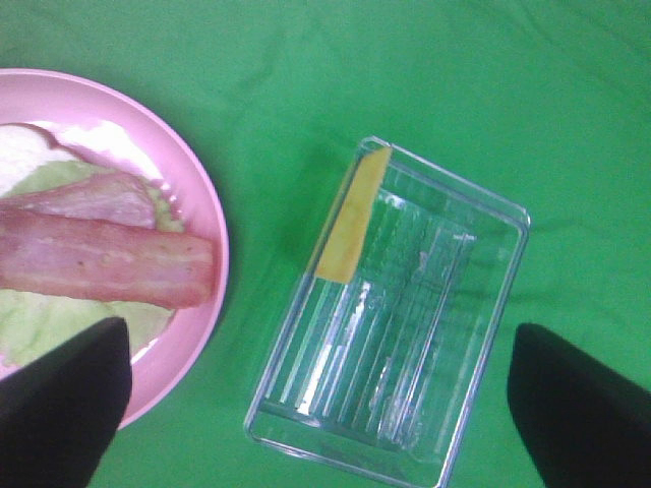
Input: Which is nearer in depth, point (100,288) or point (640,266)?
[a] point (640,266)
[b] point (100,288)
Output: b
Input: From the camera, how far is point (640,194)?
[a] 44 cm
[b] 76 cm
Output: a
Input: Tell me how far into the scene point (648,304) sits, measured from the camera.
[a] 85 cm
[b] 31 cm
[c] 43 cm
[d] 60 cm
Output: c
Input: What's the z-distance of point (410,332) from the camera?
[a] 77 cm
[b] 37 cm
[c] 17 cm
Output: b
